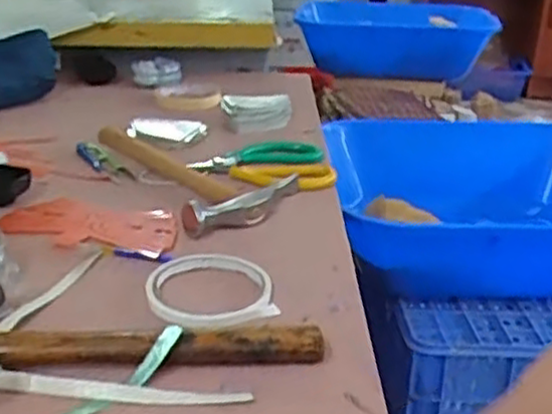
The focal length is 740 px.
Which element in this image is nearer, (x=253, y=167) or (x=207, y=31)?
(x=253, y=167)

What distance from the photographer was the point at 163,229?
0.628 meters

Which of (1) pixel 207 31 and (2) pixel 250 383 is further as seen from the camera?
(1) pixel 207 31

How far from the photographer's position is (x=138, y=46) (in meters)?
1.091

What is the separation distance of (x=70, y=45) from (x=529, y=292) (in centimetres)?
82.2

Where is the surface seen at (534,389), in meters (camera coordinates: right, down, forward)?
(0.091, 0.064, 0.266)

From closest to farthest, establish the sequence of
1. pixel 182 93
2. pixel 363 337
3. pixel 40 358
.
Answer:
pixel 40 358 → pixel 363 337 → pixel 182 93

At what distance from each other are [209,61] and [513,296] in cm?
62.2

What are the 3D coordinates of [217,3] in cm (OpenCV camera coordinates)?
(-11.8, -41.2, 149.3)

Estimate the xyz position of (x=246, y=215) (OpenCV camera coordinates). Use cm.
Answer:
(-2.5, 0.7, 64.1)

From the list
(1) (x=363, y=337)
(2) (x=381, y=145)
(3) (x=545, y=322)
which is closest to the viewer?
(1) (x=363, y=337)

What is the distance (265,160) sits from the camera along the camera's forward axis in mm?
790

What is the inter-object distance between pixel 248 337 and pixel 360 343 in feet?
0.257

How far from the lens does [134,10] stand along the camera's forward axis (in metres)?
1.082

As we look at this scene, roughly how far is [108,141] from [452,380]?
2.179 ft

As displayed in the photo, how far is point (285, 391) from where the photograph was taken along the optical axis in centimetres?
43.7

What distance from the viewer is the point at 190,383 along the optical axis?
0.433 m

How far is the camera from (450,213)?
137.1 centimetres

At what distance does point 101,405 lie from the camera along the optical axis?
413mm

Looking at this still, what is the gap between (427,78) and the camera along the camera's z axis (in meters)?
2.039

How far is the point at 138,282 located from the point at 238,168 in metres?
0.240

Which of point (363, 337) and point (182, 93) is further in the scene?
point (182, 93)

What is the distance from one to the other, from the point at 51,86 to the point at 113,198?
0.342 m
